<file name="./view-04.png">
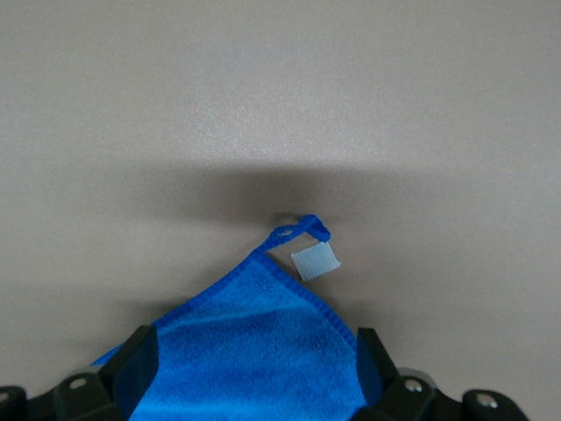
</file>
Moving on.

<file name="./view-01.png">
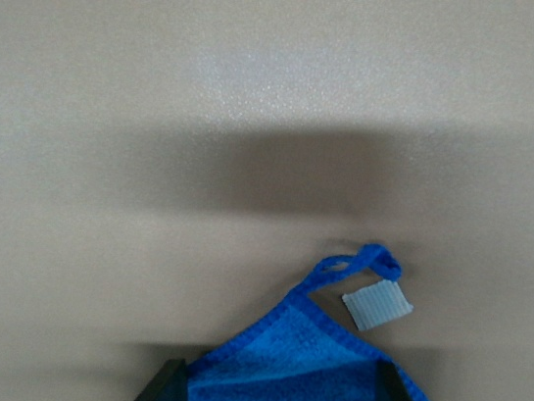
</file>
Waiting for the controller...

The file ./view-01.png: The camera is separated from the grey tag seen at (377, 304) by 14.8 cm.
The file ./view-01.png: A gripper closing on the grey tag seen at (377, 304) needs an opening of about 2.2 cm.
